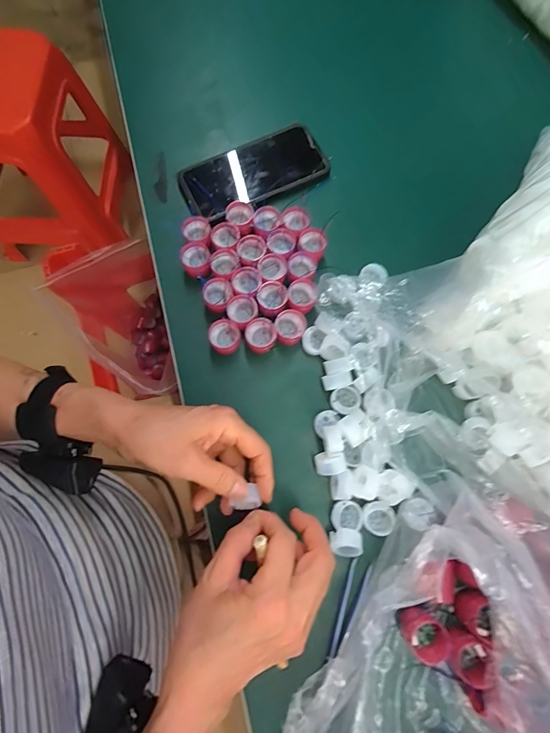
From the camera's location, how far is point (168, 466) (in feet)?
0.937

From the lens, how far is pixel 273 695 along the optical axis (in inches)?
13.07

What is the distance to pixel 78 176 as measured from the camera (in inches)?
36.27

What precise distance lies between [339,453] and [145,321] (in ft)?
2.413

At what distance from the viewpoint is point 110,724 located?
28.3 cm

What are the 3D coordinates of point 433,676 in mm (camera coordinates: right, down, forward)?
(128, 249, 342)

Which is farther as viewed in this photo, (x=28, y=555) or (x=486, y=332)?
(x=486, y=332)

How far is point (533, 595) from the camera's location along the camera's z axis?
0.246 meters

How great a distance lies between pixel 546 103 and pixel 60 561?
0.849m

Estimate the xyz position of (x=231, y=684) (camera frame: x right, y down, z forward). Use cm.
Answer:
(-2.8, 20.1, 26.5)

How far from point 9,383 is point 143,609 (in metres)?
0.244

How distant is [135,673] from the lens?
0.305 meters

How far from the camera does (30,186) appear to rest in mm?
1222

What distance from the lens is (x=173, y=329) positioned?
16.10 inches

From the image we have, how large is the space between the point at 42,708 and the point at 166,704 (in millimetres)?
70

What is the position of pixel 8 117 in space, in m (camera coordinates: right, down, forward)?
(-0.645, -0.605, 0.859)

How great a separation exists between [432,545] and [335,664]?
0.115 meters

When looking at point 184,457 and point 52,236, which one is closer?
point 184,457

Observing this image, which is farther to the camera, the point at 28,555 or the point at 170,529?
the point at 170,529

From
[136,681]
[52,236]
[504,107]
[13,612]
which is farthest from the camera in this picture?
[52,236]

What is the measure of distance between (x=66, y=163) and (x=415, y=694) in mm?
1118

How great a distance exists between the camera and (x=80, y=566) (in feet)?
1.109

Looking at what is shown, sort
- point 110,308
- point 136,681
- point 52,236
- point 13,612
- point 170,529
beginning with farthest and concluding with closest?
1. point 52,236
2. point 110,308
3. point 170,529
4. point 136,681
5. point 13,612
